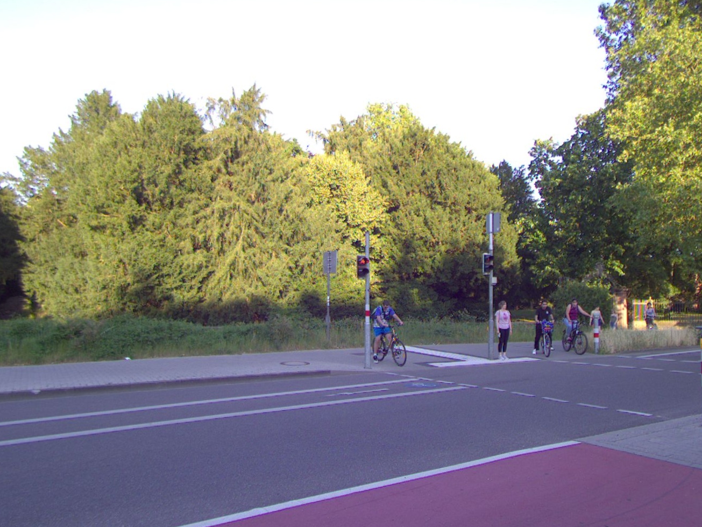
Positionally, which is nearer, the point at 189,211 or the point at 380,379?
the point at 380,379

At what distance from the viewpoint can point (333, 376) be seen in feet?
38.7

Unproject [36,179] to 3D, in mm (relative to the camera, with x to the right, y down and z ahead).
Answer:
(-25162, -6412, 42275)

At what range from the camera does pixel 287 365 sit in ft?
40.8

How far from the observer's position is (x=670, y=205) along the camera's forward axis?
26.5 m

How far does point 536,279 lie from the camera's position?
163ft

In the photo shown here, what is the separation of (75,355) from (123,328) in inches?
69.3

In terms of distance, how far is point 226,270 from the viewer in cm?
3349

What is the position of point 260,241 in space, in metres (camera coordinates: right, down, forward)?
(-6.08, -1.41, 35.61)

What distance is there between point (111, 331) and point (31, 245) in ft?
88.1

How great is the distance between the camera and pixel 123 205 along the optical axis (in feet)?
105

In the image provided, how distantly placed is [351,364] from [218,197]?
24.2 m

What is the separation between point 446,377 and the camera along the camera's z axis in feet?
36.7

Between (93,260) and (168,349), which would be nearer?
(168,349)

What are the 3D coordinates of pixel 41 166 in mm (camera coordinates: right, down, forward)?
(-23663, -7111, 40494)

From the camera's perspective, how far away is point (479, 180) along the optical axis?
41.1 metres

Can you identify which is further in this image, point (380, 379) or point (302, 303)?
point (302, 303)

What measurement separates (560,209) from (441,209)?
16.9 m

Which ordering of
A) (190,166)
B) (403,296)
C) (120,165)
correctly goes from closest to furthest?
(120,165) < (190,166) < (403,296)

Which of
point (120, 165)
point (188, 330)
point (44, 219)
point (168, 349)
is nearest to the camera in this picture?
point (168, 349)

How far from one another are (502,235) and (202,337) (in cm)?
2787

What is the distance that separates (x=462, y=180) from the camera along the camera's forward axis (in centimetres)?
3989

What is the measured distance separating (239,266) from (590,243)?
31.3 m
